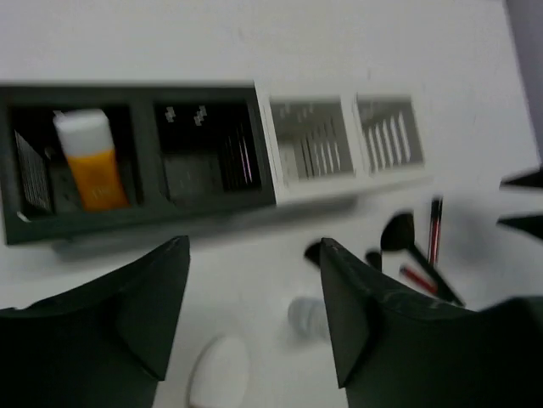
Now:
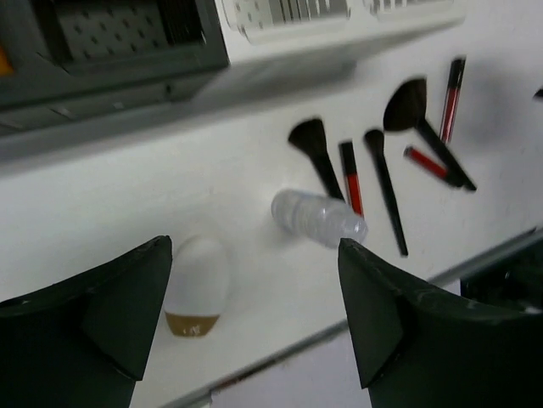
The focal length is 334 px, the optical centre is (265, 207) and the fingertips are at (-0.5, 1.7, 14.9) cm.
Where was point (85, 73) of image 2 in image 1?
[186, 206]
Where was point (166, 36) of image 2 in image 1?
[223, 181]
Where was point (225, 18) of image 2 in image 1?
[275, 173]
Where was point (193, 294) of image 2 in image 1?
[216, 388]
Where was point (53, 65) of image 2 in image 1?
[167, 200]
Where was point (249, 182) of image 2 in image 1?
[271, 288]
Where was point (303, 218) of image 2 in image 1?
[318, 320]
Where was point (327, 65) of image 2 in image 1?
[336, 201]
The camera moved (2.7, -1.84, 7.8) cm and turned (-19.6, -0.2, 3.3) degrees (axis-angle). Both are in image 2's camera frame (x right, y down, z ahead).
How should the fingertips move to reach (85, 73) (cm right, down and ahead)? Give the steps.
Same point in image 1: (186, 206)
Lens distortion: small
Corrected for the turn = (186, 206) rotated by (19.6, 0.2, -3.3) degrees = (179, 92)
Parallax in x = 179 - 85 = 94 px
Pixels from centre = 179 - 265 = -86 px
Depth = (focal length * move right - pixels from centre * move ahead) / parallax = (334 * 2.7 - (-86) * 7.8) / 94 = (901.8 - (-670.8)) / 94 = 1572.6 / 94 = 16.7 cm
Right of the camera = (x - centre x) * depth / focal length = (85 - 265) * 16.7 / 334 = -9.0 cm
Down from the camera = (y - centre y) * depth / focal length = (73 - 207) * 16.7 / 334 = -6.7 cm
Offset = (right, down, depth) - fingertips = (-9.0, -6.7, 16.7) - (-0.5, 1.7, 14.9) = (-8.5, -8.4, 1.8) cm
Between the fingers? no
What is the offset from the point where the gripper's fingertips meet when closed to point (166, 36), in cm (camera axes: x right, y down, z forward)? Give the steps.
Same point in image 1: (223, 181)
Lens distortion: small
Corrected for the turn = (223, 181) rotated by (19.6, 0.2, -3.3) degrees = (215, 61)
Parallax in x = 215 - 166 = 49 px
Pixels from centre = 215 - 265 = -50 px
Depth = (focal length * move right - pixels from centre * move ahead) / parallax = (334 * 2.7 - (-50) * 7.8) / 49 = (901.8 - (-390)) / 49 = 1291.8 / 49 = 26.4 cm
Right of the camera = (x - centre x) * depth / focal length = (166 - 265) * 26.4 / 334 = -7.8 cm
Down from the camera = (y - centre y) * depth / focal length = (36 - 207) * 26.4 / 334 = -13.5 cm
Offset = (right, down, depth) - fingertips = (-7.8, -13.5, 26.4) - (-0.5, 1.7, 14.9) = (-7.3, -15.2, 11.5) cm
Between the fingers? no
